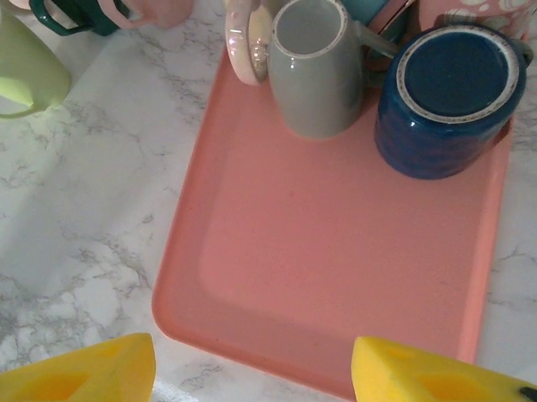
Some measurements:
Turn the picture a quarter turn clockwise: would the handle seen at 79,28 be above or below the mug seen at 454,84?

above

Does nudging the handle seen at 79,28 toward the right edge of the picture mean closing in on the mug seen at 454,84 sideways?

yes

With one ping from a sonar on the camera, would it pick up the echo off the mug seen at 454,84 before the one off the handle seen at 79,28?

yes

First claim: the handle seen at 79,28 is nearer the camera than the mug seen at 454,84. Second claim: the mug seen at 454,84 is nearer the camera than the handle seen at 79,28. Which is true, the first claim or the second claim?

the second claim

